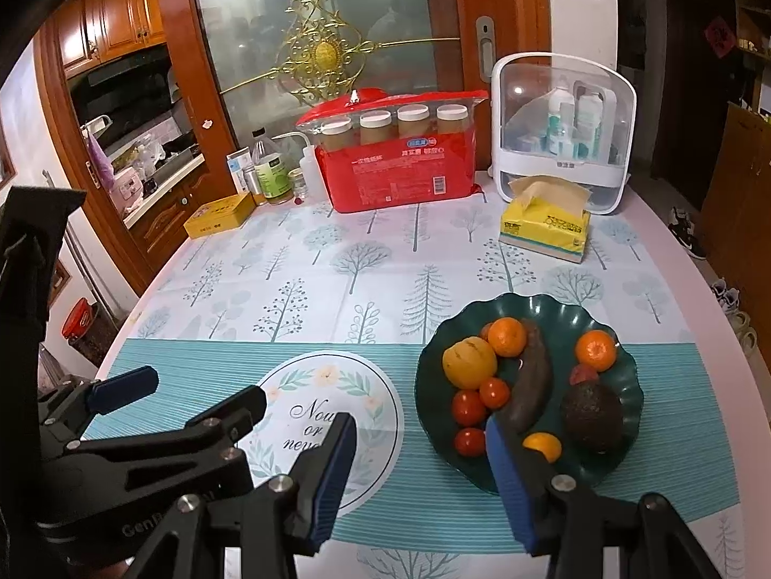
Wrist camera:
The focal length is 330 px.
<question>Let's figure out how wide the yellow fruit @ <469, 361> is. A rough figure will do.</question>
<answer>Around 2 inches</answer>
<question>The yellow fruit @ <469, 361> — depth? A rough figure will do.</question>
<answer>Around 12 inches</answer>
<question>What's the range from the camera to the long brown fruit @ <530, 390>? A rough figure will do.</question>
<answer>Around 11 inches</answer>
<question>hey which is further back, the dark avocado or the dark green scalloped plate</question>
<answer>The dark green scalloped plate</answer>
